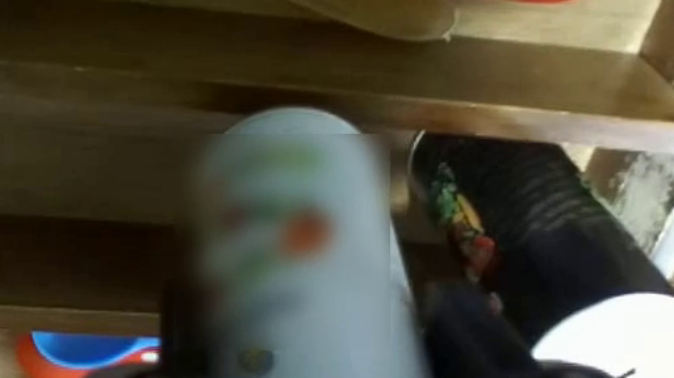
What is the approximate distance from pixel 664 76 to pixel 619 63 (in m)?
0.011

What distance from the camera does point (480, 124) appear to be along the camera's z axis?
242 mm

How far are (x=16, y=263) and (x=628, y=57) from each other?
0.177m

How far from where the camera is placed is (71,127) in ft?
0.858

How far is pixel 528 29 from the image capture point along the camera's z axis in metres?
0.273

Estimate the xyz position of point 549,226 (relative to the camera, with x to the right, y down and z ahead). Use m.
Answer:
(0.049, 0.009, 0.243)

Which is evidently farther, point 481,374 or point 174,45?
point 174,45

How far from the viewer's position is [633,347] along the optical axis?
0.228 metres

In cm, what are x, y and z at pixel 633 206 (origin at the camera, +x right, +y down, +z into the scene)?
(8.0, 0.5, 28.8)

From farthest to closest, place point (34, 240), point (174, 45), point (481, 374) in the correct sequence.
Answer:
point (34, 240) → point (174, 45) → point (481, 374)

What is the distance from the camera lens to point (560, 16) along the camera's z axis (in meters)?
0.273

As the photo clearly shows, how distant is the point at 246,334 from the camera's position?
0.160 m

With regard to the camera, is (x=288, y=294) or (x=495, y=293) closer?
(x=288, y=294)

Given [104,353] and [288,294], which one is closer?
[288,294]

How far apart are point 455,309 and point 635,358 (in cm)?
8.5

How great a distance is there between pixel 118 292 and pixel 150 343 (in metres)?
0.024

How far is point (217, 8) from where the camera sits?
247 mm

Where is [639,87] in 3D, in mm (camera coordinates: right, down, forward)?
(75, -26, 269)

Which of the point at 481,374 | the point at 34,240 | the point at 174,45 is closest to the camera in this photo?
the point at 481,374

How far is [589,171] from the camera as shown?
306mm

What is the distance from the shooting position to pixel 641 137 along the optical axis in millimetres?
255
